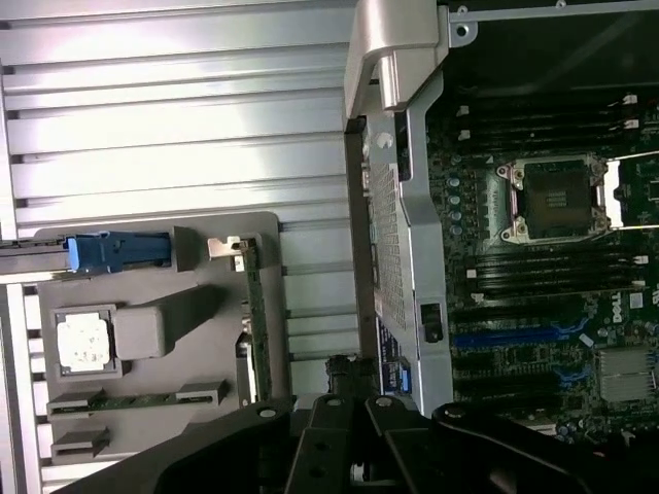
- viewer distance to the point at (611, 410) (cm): 36
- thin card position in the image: (253, 318)
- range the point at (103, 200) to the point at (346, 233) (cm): 22
